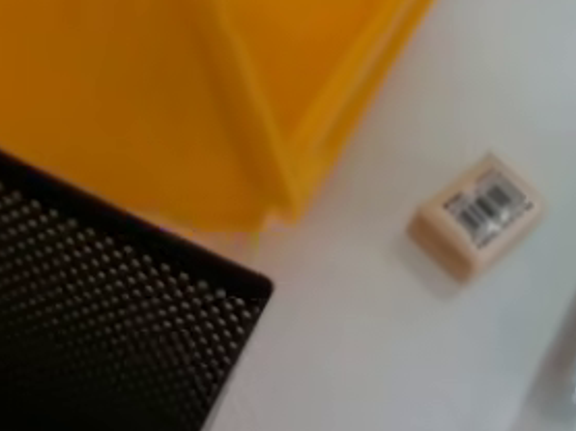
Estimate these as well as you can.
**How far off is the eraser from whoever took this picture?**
The eraser sits 33.9 cm from the camera.

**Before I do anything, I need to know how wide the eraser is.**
Side to side, the width of the eraser is about 2.4 cm.

